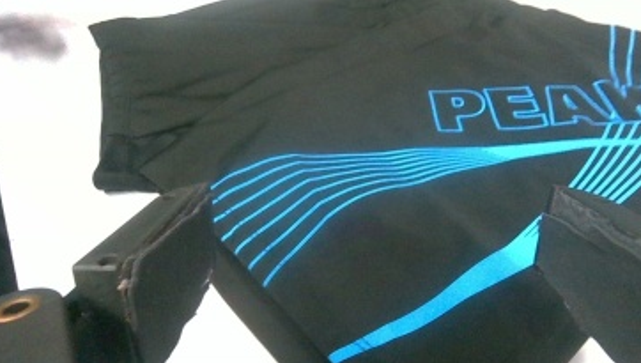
Operator: Which would the camera see as farther away: point (339,163) or point (278,300)?
Robot: point (339,163)
Operator: Determine whether point (482,360) is positioned farther from the camera than point (18,149). (Y/N)
Robot: N
Operator: Which is nearer to us in this shot, point (23,20) or point (183,310)?
Robot: point (183,310)
Operator: How far does the camera sit from point (119,326)?
Robot: 0.064 m
